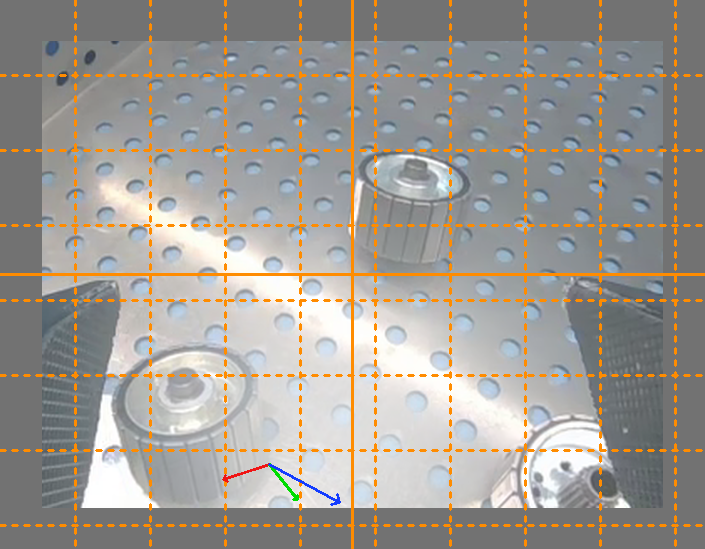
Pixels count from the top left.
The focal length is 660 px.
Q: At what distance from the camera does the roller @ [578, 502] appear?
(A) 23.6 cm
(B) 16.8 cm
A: B
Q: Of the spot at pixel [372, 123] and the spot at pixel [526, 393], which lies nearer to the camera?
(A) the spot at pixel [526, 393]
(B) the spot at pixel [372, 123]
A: A
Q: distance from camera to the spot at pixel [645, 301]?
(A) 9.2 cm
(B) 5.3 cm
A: A
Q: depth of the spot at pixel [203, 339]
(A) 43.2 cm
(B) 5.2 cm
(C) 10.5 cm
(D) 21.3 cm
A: D
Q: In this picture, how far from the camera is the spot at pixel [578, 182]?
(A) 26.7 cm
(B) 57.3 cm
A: A
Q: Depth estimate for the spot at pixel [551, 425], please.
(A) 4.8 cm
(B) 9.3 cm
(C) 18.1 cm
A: C
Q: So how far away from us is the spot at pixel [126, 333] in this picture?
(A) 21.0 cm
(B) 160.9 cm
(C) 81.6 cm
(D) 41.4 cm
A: A
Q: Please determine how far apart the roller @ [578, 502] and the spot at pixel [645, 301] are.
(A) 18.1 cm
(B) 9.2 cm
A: B
